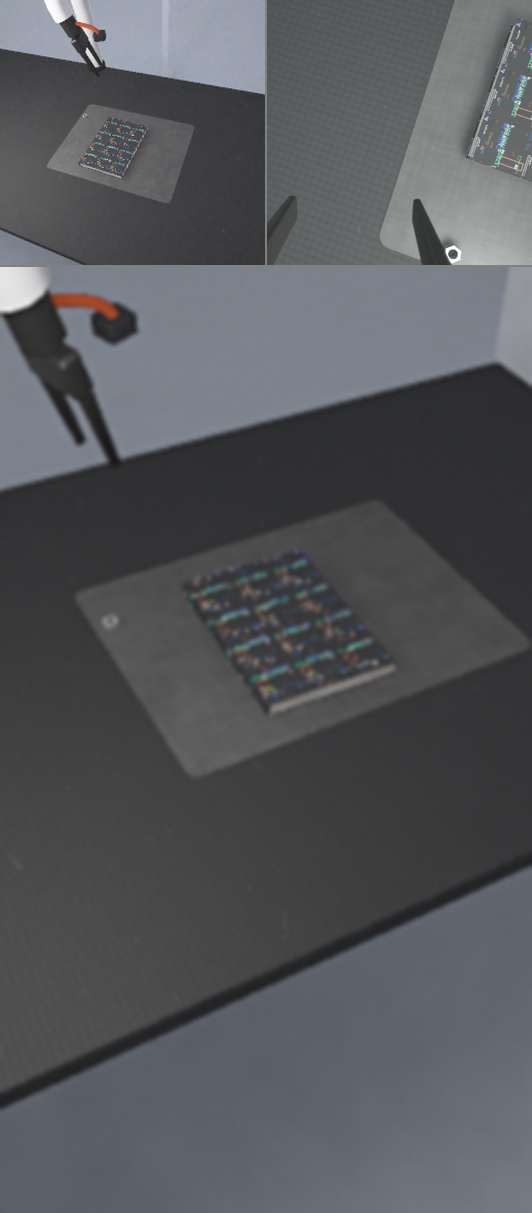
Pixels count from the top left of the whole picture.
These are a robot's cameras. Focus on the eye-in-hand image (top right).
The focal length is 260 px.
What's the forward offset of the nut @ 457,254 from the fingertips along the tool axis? Counting only the direction the gripper points, the nut @ 457,254 is ahead of the jaw tips by 11.8 centimetres.
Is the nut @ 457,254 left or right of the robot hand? To reach the nut @ 457,254, the hand has to go right.
